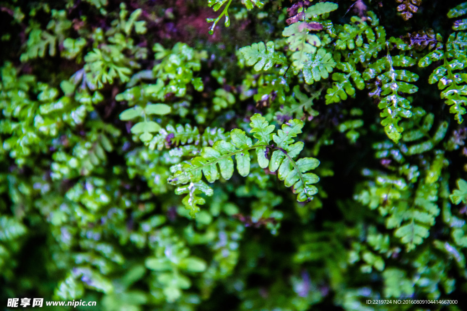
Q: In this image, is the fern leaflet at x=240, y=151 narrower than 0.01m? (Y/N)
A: N
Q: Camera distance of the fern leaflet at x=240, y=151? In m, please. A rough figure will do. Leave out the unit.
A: 0.14
